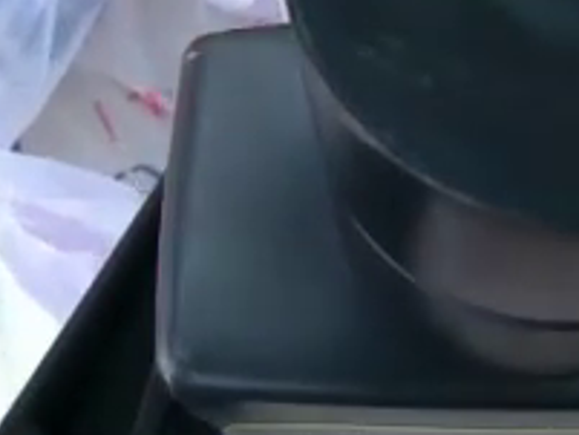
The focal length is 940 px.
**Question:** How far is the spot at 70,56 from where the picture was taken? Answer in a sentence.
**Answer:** The range from the camera to the spot at 70,56 is 10.2 inches.

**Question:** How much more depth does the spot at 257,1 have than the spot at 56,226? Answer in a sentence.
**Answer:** Subtracting the depth of the spot at 56,226 from that of the spot at 257,1 gives 2.7 inches.

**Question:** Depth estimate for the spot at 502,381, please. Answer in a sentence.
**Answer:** The depth of the spot at 502,381 is 2.7 inches.

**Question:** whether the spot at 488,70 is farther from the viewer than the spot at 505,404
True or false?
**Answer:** False.

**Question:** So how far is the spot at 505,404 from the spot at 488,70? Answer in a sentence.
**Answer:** The real-world distance between the spot at 505,404 and the spot at 488,70 is approximately 1.2 inches.

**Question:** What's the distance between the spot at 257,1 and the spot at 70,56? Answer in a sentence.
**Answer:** Between the spot at 257,1 and the spot at 70,56, the distance is 2.0 inches.

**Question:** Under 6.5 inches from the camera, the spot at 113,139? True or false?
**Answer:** False.

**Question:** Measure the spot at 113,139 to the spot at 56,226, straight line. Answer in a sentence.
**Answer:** The estimated distance from the spot at 56,226 to the spot at 113,139 is 3.0 inches.

